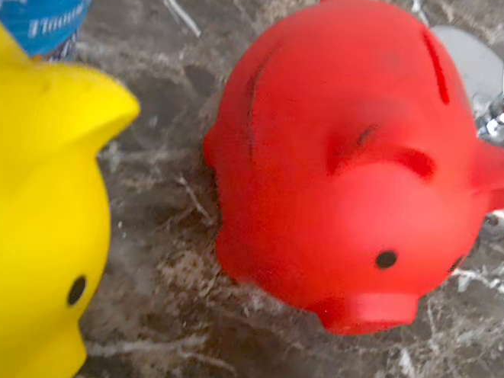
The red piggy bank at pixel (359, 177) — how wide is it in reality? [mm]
About 110 mm.
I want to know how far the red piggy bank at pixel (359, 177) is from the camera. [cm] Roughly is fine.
I'd say 16 cm.
